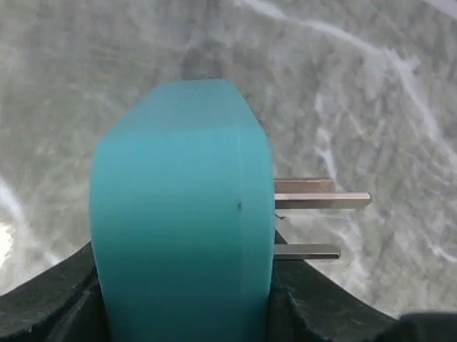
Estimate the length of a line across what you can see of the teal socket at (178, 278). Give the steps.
Real size ~ 3.0 cm
Edge pixels: (98, 278), (270, 278)
Apparent size = 270 - 98 = 172 px
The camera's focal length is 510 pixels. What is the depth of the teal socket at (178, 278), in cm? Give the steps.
Depth = focal length * real size / apparent size = 510 * 3.0 / 172 = 8.9 cm
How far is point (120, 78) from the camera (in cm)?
21.5
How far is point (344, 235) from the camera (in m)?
0.248
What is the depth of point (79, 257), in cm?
10.9
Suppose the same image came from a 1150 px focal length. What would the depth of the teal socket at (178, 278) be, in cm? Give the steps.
Depth = focal length * real size / apparent size = 1150 * 3.0 / 172 = 20.1 cm
